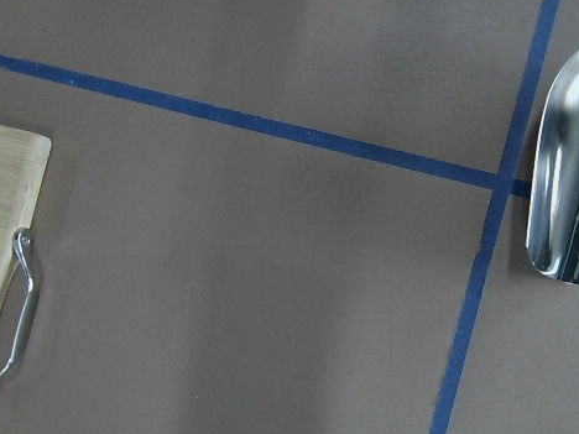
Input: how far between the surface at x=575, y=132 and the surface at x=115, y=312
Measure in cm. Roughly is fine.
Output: 30 cm
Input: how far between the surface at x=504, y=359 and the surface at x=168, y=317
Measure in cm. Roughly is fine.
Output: 21 cm
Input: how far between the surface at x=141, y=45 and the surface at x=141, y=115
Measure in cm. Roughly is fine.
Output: 5 cm
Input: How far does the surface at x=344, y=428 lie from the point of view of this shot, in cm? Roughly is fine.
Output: 35 cm
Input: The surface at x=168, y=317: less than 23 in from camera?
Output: Yes
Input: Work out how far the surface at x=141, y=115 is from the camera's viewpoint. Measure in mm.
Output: 384 mm
